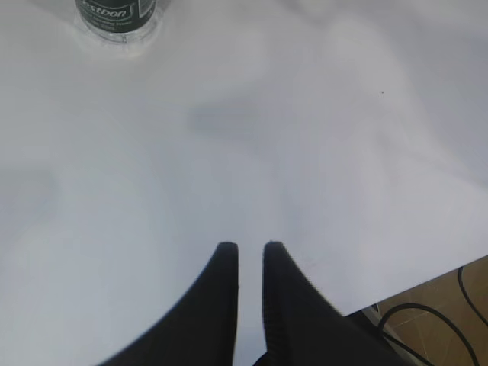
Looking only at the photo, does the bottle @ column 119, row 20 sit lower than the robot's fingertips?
no
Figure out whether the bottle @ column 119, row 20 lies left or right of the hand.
left
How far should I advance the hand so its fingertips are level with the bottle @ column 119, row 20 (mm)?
191
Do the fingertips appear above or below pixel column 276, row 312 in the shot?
above
